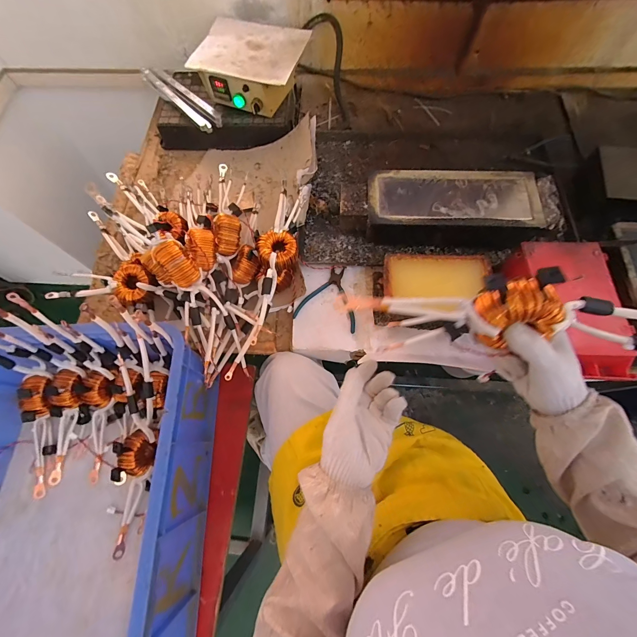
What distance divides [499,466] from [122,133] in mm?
1949

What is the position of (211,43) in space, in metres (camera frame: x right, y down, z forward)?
(-0.255, -0.658, 0.714)

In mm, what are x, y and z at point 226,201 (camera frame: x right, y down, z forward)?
(-197, -250, 640)

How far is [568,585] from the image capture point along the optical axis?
0.19 meters

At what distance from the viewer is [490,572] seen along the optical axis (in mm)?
210

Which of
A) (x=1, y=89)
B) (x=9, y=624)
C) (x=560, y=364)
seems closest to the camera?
(x=560, y=364)

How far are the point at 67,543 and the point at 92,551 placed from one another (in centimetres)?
5.3

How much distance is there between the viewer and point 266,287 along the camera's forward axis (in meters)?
0.55

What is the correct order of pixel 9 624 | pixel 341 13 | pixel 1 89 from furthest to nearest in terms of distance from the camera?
pixel 1 89, pixel 341 13, pixel 9 624

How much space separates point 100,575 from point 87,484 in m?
0.15

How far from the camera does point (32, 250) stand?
1109mm

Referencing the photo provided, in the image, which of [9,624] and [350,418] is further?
[9,624]

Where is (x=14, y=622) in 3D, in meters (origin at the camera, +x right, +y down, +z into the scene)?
(-0.495, 0.496, 0.486)

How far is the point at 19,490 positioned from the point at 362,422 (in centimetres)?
67.1

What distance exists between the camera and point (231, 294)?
0.60m

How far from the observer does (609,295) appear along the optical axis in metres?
0.49

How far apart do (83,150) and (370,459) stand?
143.5 centimetres

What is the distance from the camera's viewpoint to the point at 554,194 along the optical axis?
1.977 ft

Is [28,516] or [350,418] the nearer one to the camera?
[350,418]

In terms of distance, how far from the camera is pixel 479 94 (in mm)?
860

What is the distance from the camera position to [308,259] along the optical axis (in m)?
0.66

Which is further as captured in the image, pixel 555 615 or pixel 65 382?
pixel 65 382

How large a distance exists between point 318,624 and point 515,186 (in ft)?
2.55
